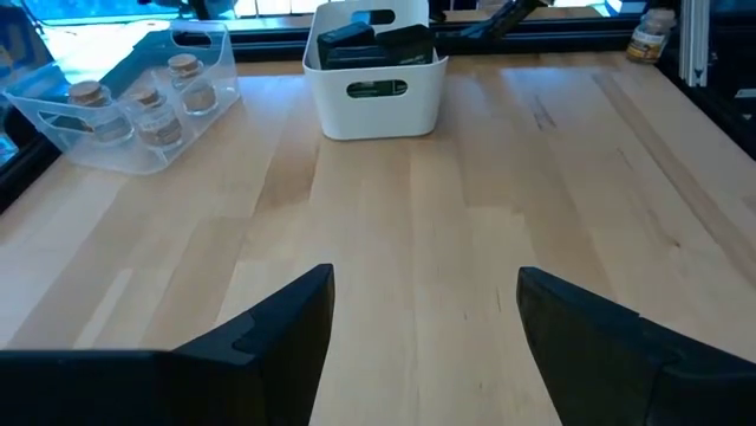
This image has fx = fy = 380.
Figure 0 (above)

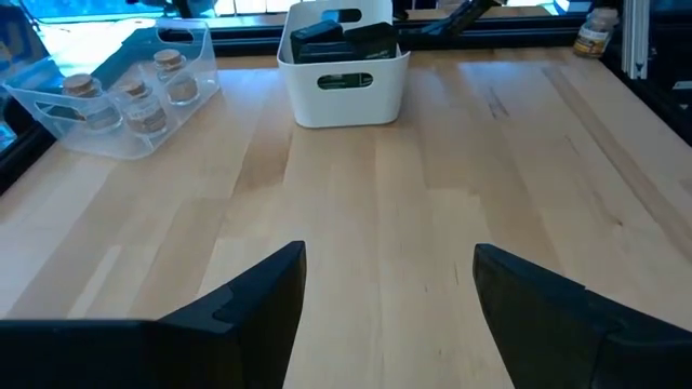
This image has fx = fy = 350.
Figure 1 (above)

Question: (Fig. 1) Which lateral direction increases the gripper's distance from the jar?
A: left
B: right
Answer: B: right

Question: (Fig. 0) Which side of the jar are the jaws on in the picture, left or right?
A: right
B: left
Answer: A: right

